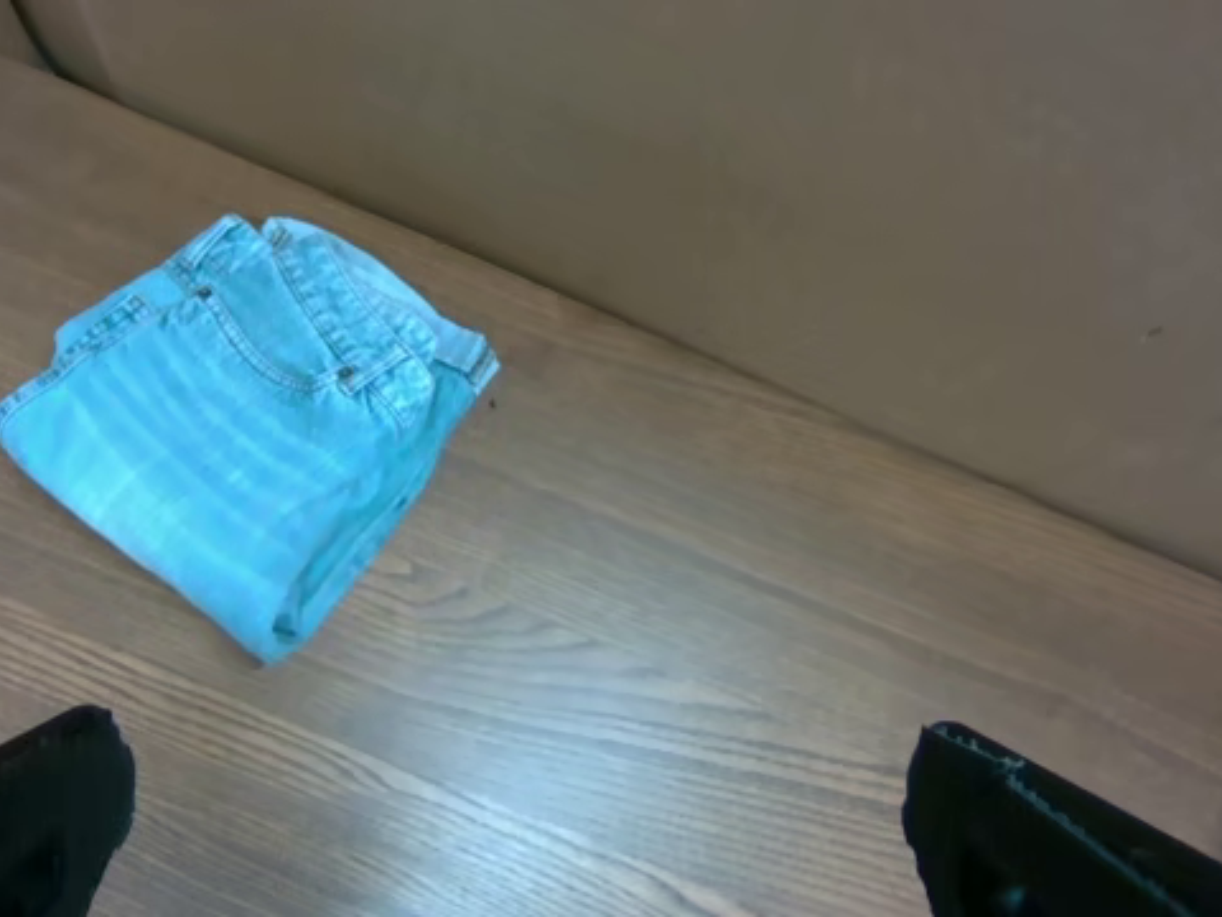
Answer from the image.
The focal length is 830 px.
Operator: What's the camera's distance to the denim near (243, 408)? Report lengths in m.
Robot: 0.529 m
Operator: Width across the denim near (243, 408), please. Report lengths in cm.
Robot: 24.1 cm
